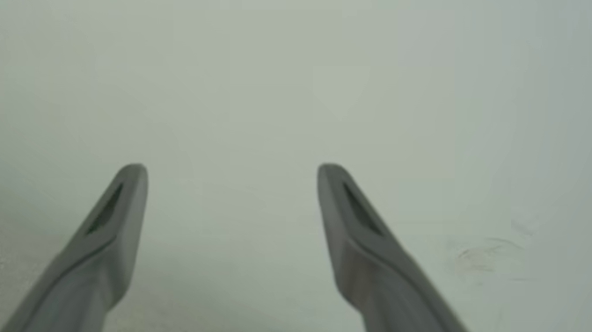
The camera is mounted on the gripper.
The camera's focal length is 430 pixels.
Which is nearest the camera out of the surface at (188,10) and the surface at (561,320)?
a: the surface at (561,320)
b: the surface at (188,10)
b
Please tell me the depth of the surface at (445,46) as seen from the camera.
a: 28.9 cm
b: 17.9 cm
c: 46.6 cm
d: 11.1 cm
c
What's the depth to the surface at (100,89)?
a: 220.6 cm
b: 22.7 cm
c: 103.3 cm
d: 48.4 cm
d
How do the surface at (377,300) and the surface at (102,45) compare, which is closer to the camera?
a: the surface at (102,45)
b: the surface at (377,300)
b
How far is the surface at (445,46) away from the surface at (102,45)?
a: 37.7 cm
b: 81.5 cm
c: 55.5 cm
d: 25.7 cm
a
